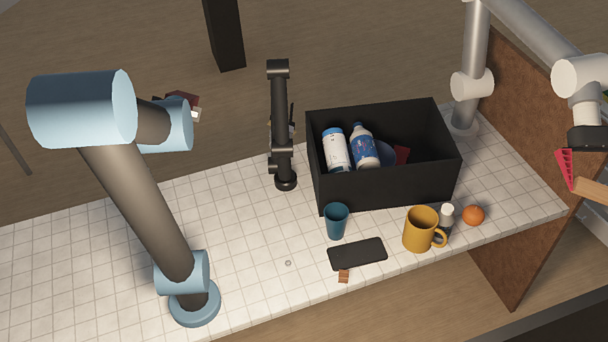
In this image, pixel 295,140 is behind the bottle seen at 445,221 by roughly 1.22 m.
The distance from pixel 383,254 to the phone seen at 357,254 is 0.07 m.
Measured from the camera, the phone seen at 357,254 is 1.28 m away.
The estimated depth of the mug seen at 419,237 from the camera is 1.23 m.
